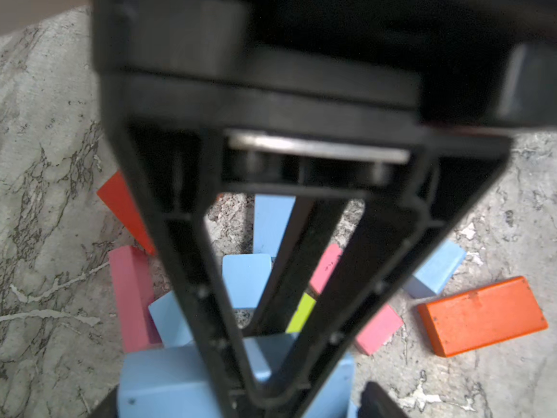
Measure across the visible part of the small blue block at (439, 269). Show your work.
Physical size ≈ 3.8 cm
Opposite edges: (413, 297), (461, 247)
Apparent size = sqrt((461 - 413)^2 + (297 - 247)^2) = 69 px
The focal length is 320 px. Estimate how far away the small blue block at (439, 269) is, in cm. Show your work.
Depth = focal length * physical size / apparent size = 320 * 3.8 / 69 = 17.6 cm
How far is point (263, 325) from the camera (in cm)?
9.7
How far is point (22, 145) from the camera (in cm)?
26.4
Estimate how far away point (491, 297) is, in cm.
18.5
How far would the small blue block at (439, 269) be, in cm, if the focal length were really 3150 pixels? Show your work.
Depth = focal length * physical size / apparent size = 3150 * 3.8 / 69 = 173.5 cm
